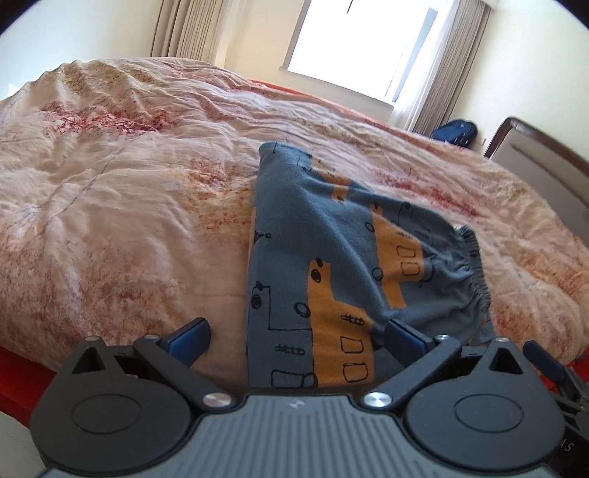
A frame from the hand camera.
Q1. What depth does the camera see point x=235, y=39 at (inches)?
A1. 78.4 inches

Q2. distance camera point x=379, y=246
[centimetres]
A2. 19.7 centimetres

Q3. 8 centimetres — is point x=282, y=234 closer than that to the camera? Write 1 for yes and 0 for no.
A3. 0

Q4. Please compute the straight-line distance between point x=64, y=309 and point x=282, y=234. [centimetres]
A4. 14.7 centimetres

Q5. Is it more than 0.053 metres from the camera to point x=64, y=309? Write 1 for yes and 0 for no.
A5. 1

